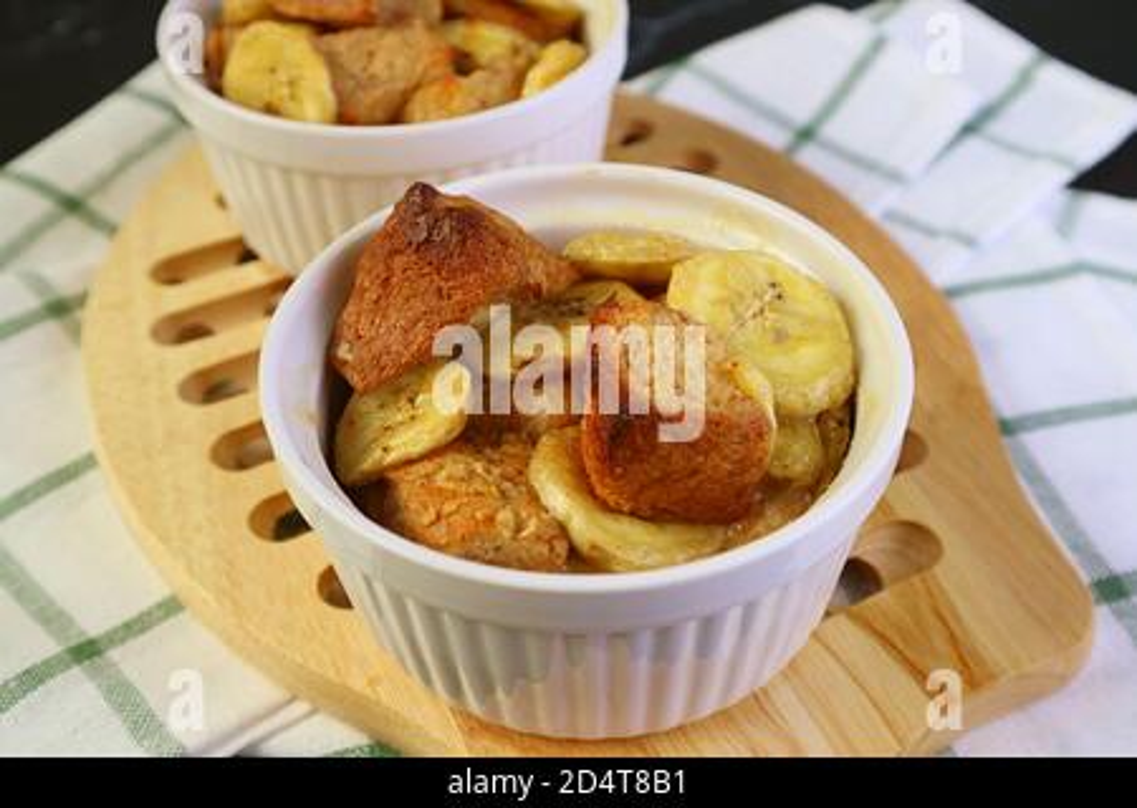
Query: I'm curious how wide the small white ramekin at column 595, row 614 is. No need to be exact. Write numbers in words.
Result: Nine centimetres.
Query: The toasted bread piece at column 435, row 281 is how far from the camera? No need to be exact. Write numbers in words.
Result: Thirty-three centimetres.
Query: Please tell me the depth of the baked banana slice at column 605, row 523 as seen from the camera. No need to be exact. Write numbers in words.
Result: Thirty-two centimetres.
